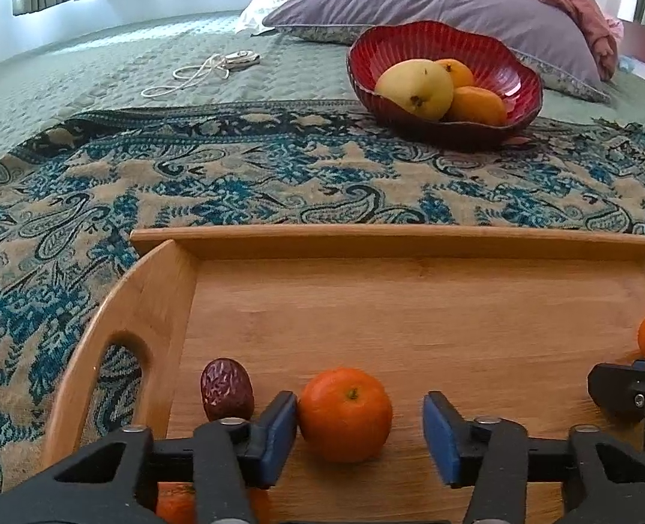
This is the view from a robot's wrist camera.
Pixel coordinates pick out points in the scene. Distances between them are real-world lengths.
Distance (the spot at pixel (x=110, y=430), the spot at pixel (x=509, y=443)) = 164 millimetres
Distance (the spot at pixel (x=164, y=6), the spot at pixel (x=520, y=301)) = 1596 millimetres
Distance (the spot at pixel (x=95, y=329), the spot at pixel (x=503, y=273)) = 219 millimetres
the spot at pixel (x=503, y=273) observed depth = 250 millimetres
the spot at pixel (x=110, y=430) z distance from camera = 171 millimetres
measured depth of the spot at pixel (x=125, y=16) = 1343 millimetres
